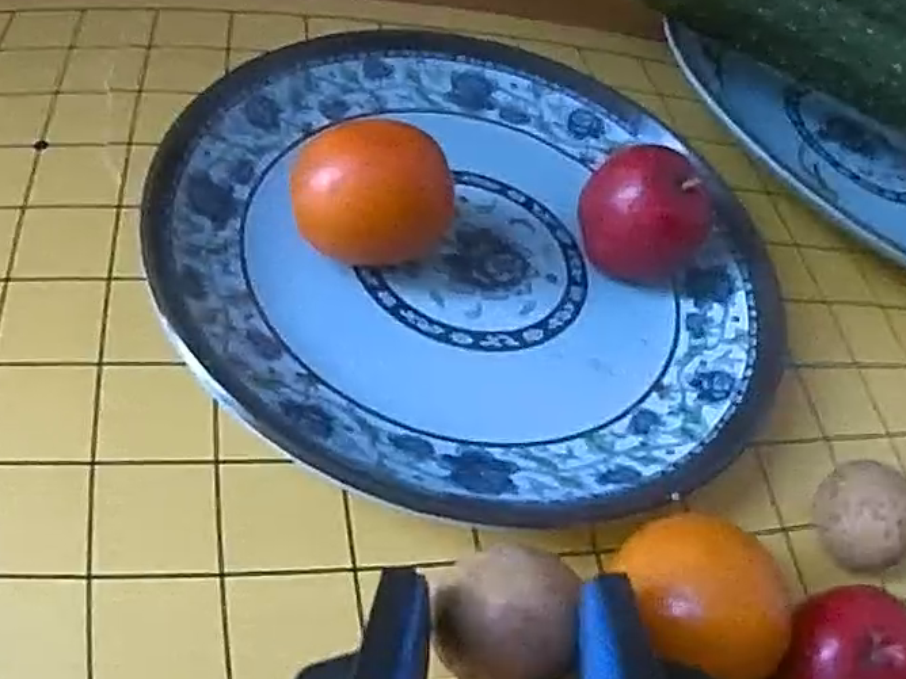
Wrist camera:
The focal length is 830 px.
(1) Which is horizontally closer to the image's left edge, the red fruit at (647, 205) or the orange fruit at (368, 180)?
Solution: the orange fruit
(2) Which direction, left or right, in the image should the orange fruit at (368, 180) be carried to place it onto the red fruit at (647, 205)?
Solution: right
